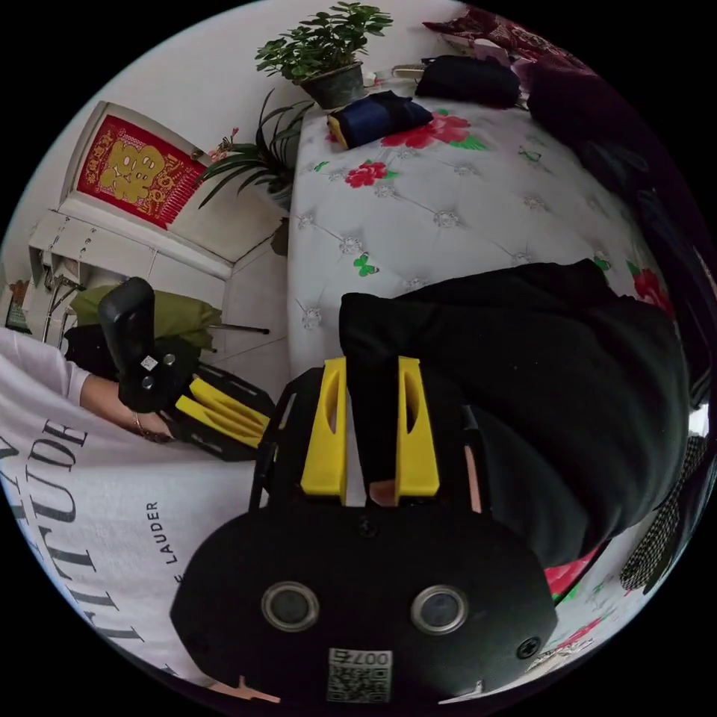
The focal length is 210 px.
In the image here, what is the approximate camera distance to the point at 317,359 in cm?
27.1
